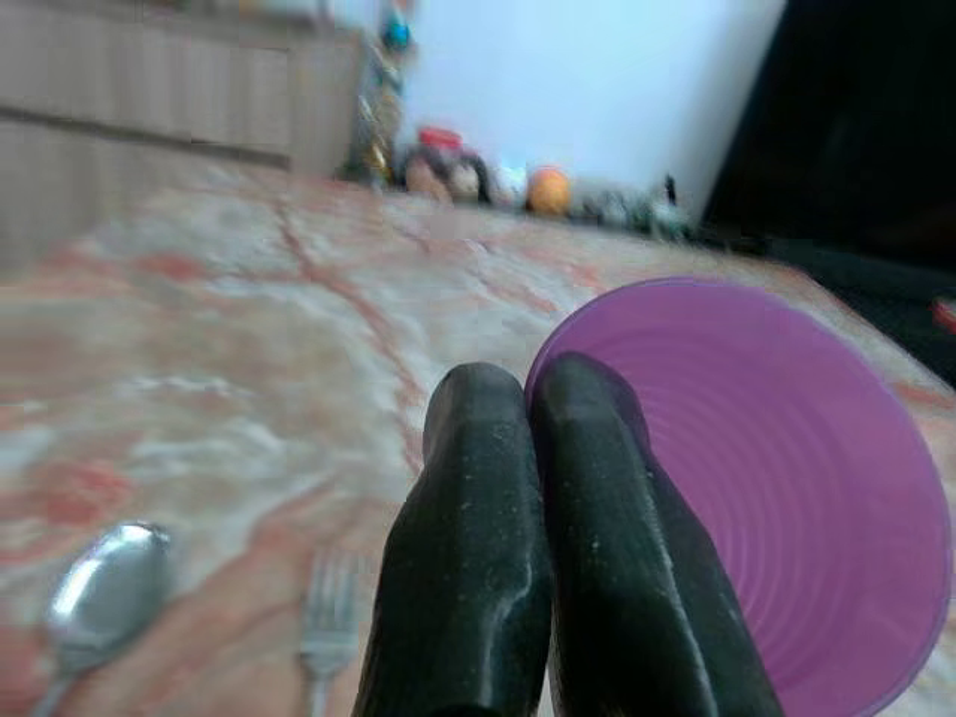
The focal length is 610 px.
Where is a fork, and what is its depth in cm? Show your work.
Position in the image: (324, 599)
Endpoints: (302, 634), (357, 638)
Apparent size = sqrt((357 - 302)**2 + (638 - 634)**2) = 55 px
True size ~ 2.4 cm
Depth = focal length * true size / apparent size = 610 * 2.4 / 55 = 26.6 cm
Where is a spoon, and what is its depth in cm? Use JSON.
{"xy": [105, 590], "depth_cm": 24.1}
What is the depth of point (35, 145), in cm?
90.9
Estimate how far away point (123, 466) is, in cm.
31.9
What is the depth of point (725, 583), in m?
0.061
